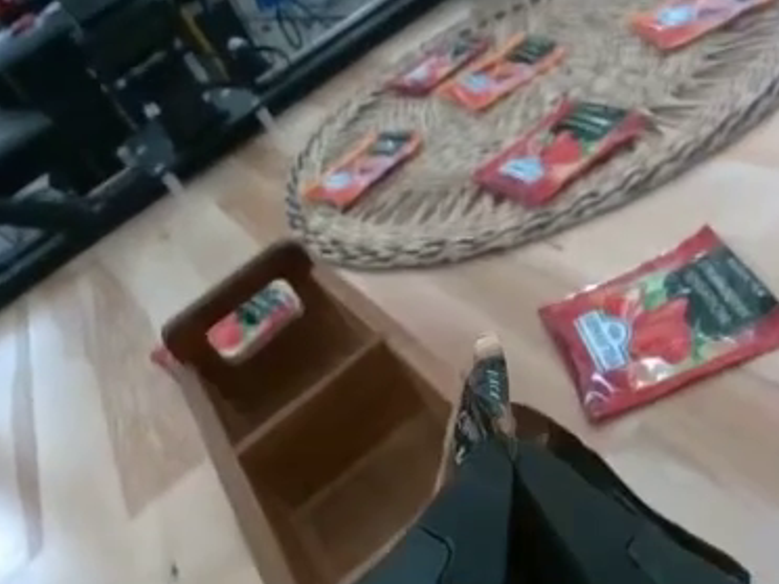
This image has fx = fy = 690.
Q1. Turned upside down by a half turn, would the image show the red tea sachet @ 687,315 in its right half?
[a] no
[b] yes
A1. a

Q2. Would it be wrong to say the red tea sachet @ 687,315 is in the left half of the picture?
[a] yes
[b] no
A2. a

